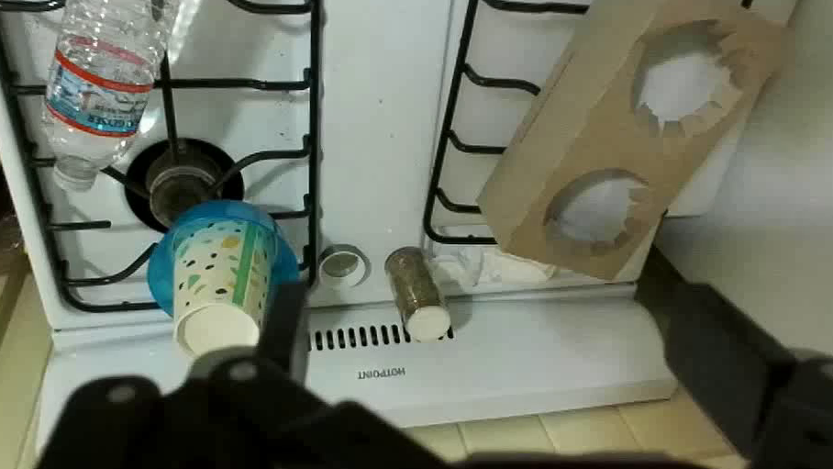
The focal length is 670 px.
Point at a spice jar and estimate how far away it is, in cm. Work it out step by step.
Pixel: (415, 287)
Opposite edges: (396, 302), (438, 288)
Size in the image = √((438 - 396)² + (302 - 288)²) = 44 px
Actual size ≈ 4.0 cm
Distance = focal length × actual size / size in the image = 670 × 4.0 / 44 = 60.9 cm
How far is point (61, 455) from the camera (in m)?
0.094
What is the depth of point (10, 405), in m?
0.685
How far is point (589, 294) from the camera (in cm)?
72.2
